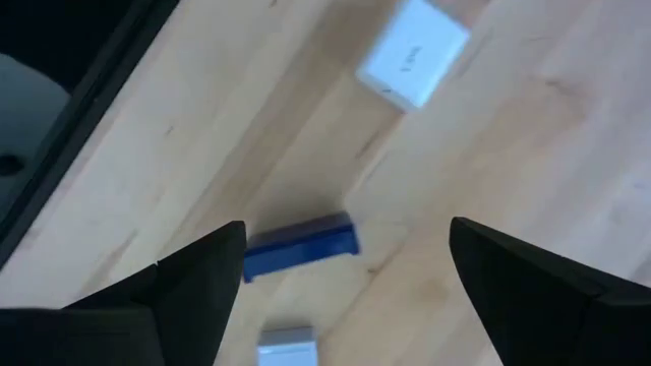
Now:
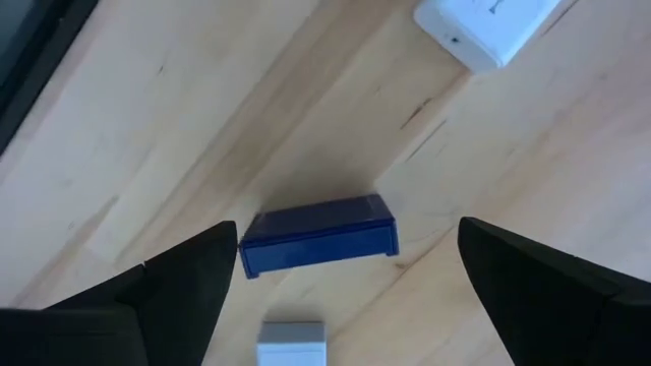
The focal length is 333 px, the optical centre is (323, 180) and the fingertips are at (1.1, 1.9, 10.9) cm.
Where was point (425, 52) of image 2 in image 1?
[367, 100]
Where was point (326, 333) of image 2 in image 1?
[315, 336]
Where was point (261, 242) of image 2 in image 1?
[255, 251]
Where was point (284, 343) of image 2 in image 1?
[281, 344]
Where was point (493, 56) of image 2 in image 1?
[411, 101]
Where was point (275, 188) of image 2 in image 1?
[265, 212]
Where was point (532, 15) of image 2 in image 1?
[434, 69]
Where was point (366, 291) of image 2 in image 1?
[346, 295]
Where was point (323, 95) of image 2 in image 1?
[296, 136]
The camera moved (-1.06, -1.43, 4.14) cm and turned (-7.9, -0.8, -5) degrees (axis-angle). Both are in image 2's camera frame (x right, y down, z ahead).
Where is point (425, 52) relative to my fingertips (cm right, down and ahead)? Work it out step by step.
In image 1: (367, 100)
Lens distortion: small
Corrected for the turn = (367, 100) rotated by (7.9, 0.8, 5) degrees = (383, 54)
Shift in x = 383 - 425 = -42 px
Pixels from centre = 383 - 323 = 60 px
Depth = (focal length × move right - pixels from centre × move ahead) / shift = (333 × (-1.06) - 60 × 4.14) / (-42) = (-352.98 - 248.4) / (-42) = -601.38 / (-42) = 14.3 cm
Right of the camera = (x - centre x) × depth / focal length = (425 - 323) × 14.3 / 333 = 4.4 cm
Down from the camera = (y - centre y) × depth / focal length = (52 - 180) × 14.3 / 333 = -5.5 cm
Offset = (right, down, depth) - fingertips = (4.4, -5.5, 14.3) - (1.1, 1.9, 10.9) = (3.3, -7.4, 3.4) cm
Would closing now pinch that exact spot? no
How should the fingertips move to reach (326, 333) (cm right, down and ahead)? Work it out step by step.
In image 1: (315, 336)
Lens distortion: small
Corrected for the turn = (315, 336) rotated by (7.9, 0.8, 5) degrees = (309, 282)
Shift in y = 282 - 333 = -51 px
Pixels from centre = 282 - 180 = 102 px
Depth = (focal length × move down - pixels from centre × move ahead) / shift = (333 × (-1.43) - 102 × 4.14) / (-51) = (-476.19 - 422.28) / (-51) = -898.47 / (-51) = 17.6 cm
Right of the camera = (x - centre x) × depth / focal length = (326 - 323) × 17.6 / 333 = 0.2 cm
Down from the camera = (y - centre y) × depth / focal length = (333 - 180) × 17.6 / 333 = 8.1 cm
Offset = (right, down, depth) - fingertips = (0.2, 8.1, 17.6) - (1.1, 1.9, 10.9) = (-0.9, 6.2, 6.7) cm
Would closing now pinch that exact spot? no
